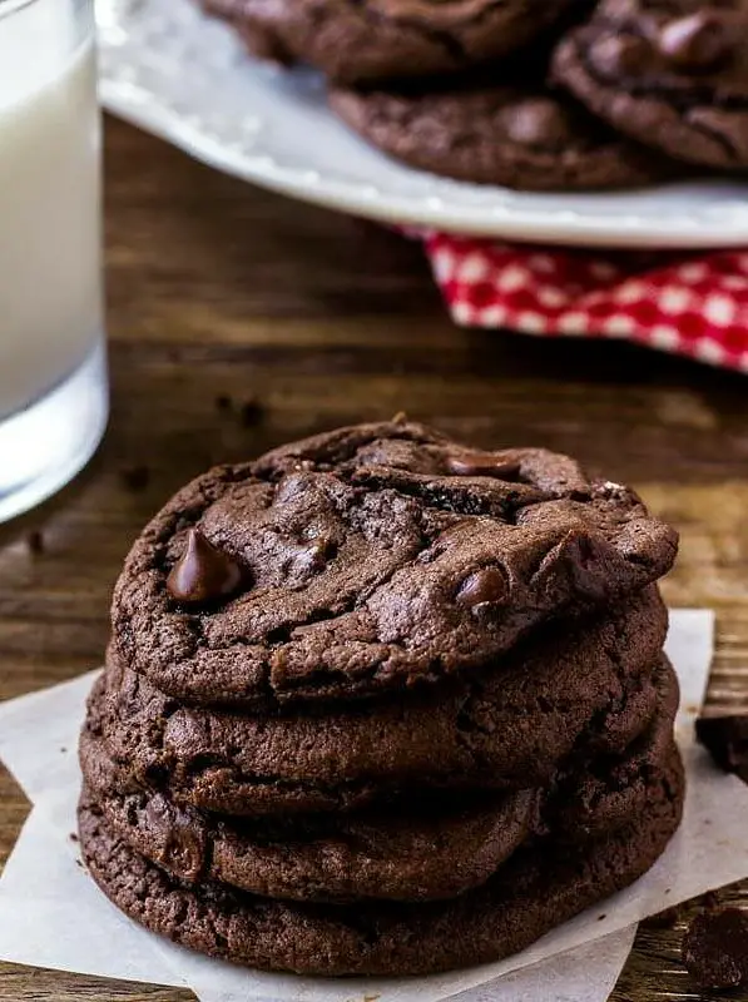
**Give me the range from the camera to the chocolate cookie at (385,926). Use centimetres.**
Its depth is about 31.6 centimetres.

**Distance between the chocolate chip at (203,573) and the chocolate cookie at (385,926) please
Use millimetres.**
Straight line: 52 millimetres.

